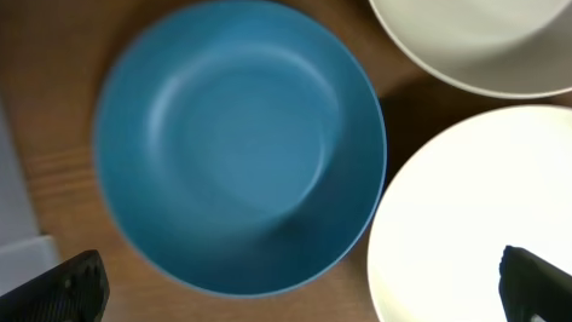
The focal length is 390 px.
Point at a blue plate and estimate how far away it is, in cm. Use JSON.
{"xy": [240, 142], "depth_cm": 31.2}
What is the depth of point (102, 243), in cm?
33.1
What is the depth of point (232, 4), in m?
0.264
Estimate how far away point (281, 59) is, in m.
0.301
